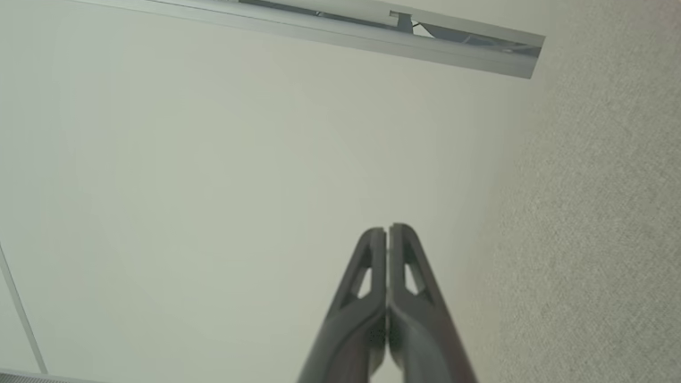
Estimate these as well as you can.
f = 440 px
Of the two, point (x=40, y=325) and point (x=29, y=214), which one is farther back?
(A) point (x=40, y=325)
(B) point (x=29, y=214)
=> (A) point (x=40, y=325)
I'd like the distance from the camera to point (x=235, y=309).
(A) 146 cm
(B) 100 cm
(C) 213 cm
(D) 312 cm
=> (B) 100 cm
which of point (x=451, y=82) and point (x=573, y=366) does the camera see from farther away
(A) point (x=451, y=82)
(B) point (x=573, y=366)
=> (A) point (x=451, y=82)
What is the depth value of point (x=526, y=162)?
(A) 51 cm
(B) 35 cm
=> (B) 35 cm
Is the separation between point (x=483, y=296) and the camera under 24 cm?
(A) No
(B) Yes
=> (A) No
